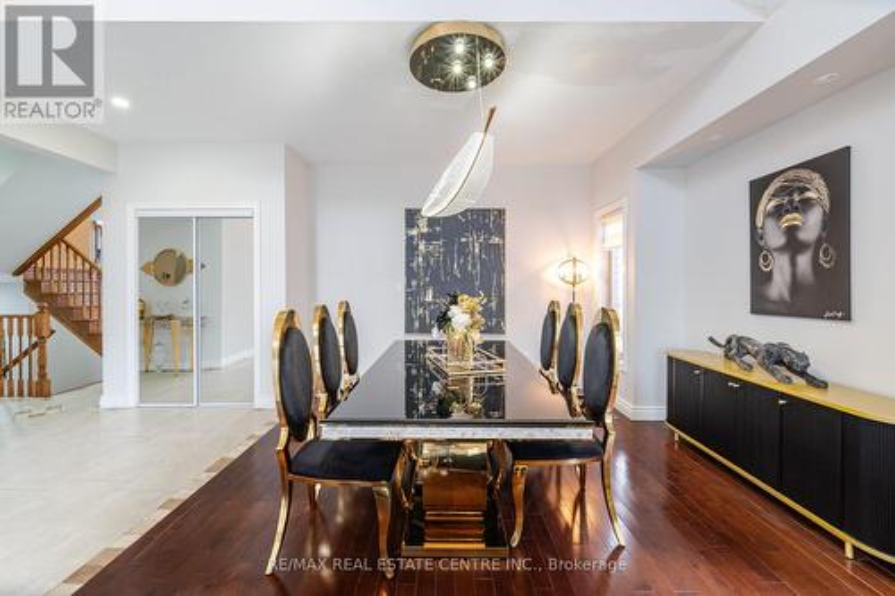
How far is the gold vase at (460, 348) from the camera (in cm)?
279.7
